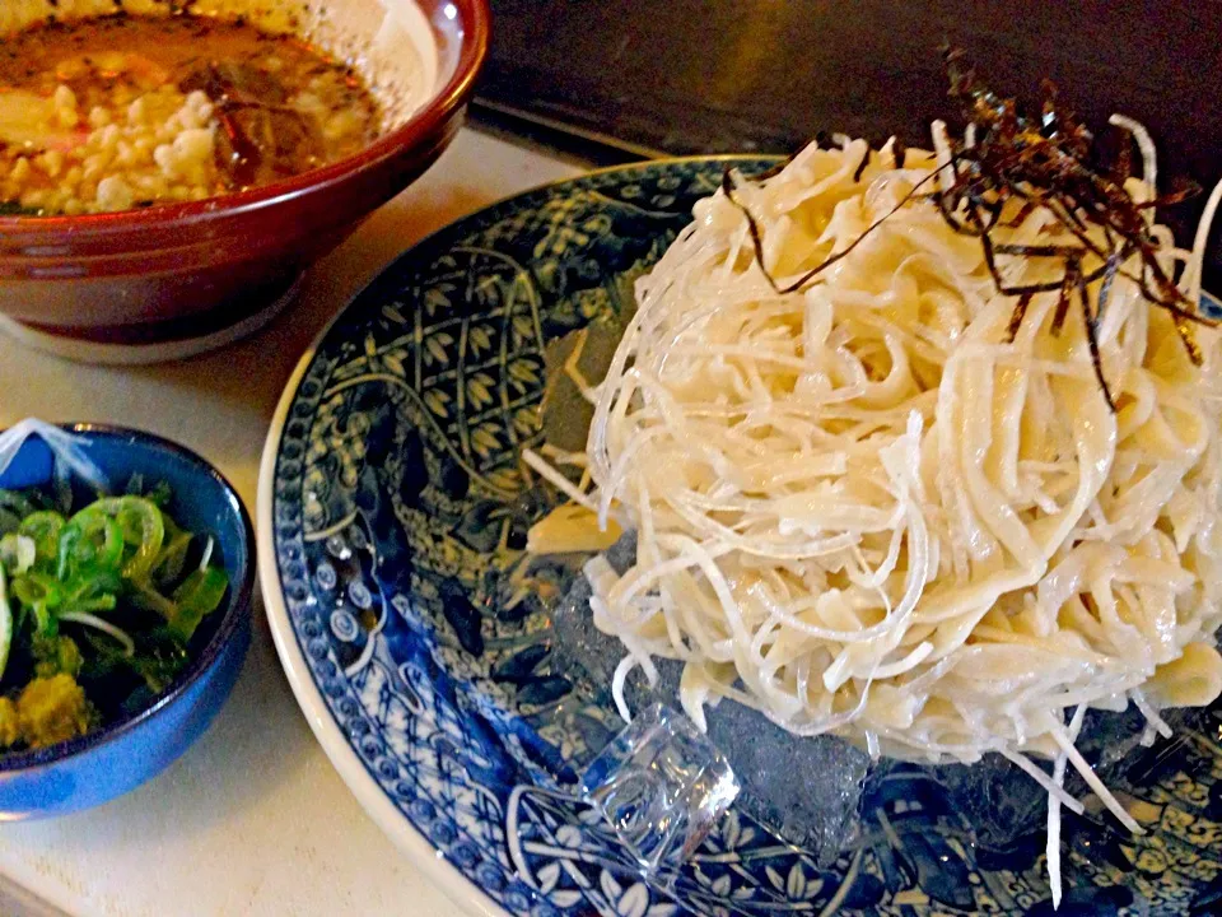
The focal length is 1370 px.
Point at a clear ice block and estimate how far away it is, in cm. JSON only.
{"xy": [660, 787], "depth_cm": 28.5}
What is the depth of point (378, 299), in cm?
35.4
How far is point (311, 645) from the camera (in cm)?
28.5
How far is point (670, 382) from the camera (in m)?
0.309
